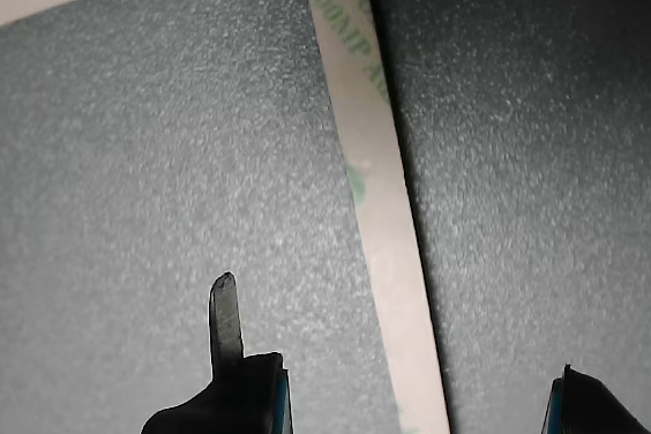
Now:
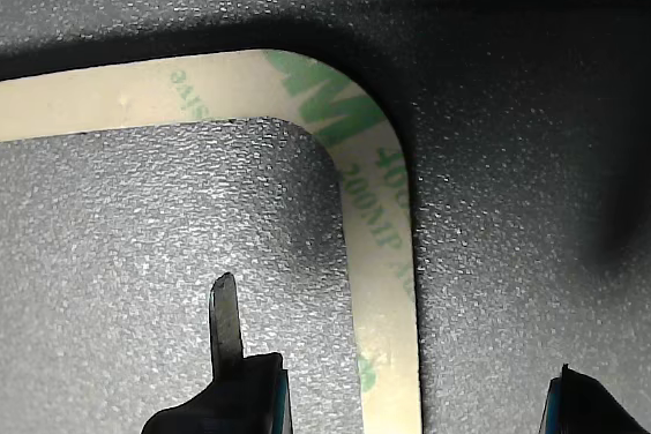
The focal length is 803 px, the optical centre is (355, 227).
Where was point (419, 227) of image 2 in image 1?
[387, 35]
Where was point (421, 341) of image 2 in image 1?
[407, 145]
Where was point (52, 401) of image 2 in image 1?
[81, 264]
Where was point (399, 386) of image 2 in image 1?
[391, 189]
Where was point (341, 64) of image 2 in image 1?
out of view
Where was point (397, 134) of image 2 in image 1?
out of view
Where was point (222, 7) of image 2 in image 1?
out of view
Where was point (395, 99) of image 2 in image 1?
out of view
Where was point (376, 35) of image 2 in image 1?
out of view
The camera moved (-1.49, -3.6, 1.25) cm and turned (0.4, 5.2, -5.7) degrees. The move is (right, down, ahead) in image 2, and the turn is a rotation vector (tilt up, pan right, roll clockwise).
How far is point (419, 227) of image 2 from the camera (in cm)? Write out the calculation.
Same point in image 1: (387, 35)
Lens distortion: small
Without the rotation = (387, 35) rotated by (-0.4, -5.2, 5.7) degrees = (333, 42)
Disparity in y = 42 - 227 = -185 px
Pixels from centre = 42 - 227 = -185 px
Depth = (focal length × move down - pixels from centre × move ahead) / disparity = (803 × (-3.6) - (-185) × 1.25) / (-185) = (-2890.8 - (-231.25)) / (-185) = -2659.55 / (-185) = 14.4 cm
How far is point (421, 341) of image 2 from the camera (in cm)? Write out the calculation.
Same point in image 1: (407, 145)
Lens distortion: small
Without the rotation = (407, 145) rotated by (-0.4, -5.2, 5.7) degrees = (342, 153)
Disparity in y = 153 - 341 = -188 px
Pixels from centre = 153 - 227 = -74 px
Depth = (focal length × move down - pixels from centre × move ahead) / disparity = (803 × (-3.6) - (-74) × 1.25) / (-188) = (-2890.8 - (-92.5)) / (-188) = -2798.3 / (-188) = 14.9 cm
